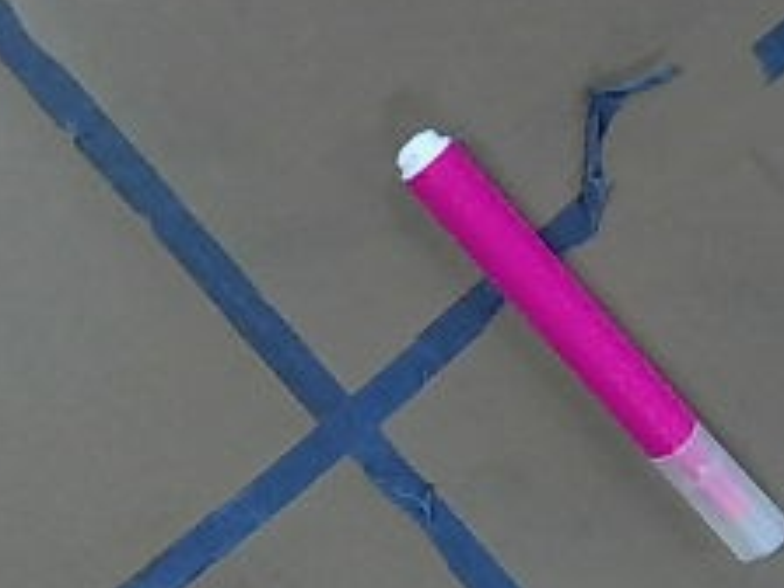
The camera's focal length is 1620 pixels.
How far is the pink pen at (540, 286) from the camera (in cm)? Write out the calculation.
Physical size ≈ 13.7 cm
Opposite edges: (410, 139), (775, 549)
Size in the image = sqrt((775 - 410)^2 + (549 - 139)^2) = 549 px
Depth = focal length * physical size / size in the image = 1620 * 13.7 / 549 = 40.4 cm
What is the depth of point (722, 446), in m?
0.40
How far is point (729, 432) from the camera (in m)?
0.41
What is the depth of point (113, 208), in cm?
38.7
